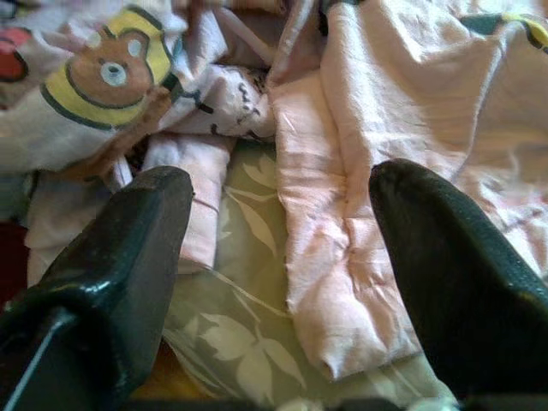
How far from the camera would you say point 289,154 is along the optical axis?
243 mm

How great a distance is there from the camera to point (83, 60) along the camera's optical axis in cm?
18.5

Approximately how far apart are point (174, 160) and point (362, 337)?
171 millimetres

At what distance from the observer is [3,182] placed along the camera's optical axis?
0.937ft

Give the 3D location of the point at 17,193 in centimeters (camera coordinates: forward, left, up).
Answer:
(29.7, 22.2, 0.9)

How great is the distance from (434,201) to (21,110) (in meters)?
0.208

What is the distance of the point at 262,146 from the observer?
0.280 meters

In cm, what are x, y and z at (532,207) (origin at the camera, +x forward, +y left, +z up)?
(24.8, -19.2, -0.3)

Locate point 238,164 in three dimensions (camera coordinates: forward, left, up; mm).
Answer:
(271, 26, 31)

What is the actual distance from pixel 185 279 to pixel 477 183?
228mm

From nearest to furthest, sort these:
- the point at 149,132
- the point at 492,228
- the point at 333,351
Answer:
1. the point at 492,228
2. the point at 333,351
3. the point at 149,132

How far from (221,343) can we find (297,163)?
0.142 m

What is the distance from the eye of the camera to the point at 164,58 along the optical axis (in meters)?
0.208

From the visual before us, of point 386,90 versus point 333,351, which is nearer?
point 333,351

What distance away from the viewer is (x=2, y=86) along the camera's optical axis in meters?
0.212

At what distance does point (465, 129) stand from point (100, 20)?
270mm

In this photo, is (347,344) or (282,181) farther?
(282,181)

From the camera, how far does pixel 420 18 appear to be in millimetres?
262

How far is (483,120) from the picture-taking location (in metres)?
0.252

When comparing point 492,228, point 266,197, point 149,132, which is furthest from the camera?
point 266,197

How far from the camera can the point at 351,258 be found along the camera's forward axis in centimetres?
22.3

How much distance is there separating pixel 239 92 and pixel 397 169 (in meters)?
0.184

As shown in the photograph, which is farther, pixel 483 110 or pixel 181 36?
pixel 483 110
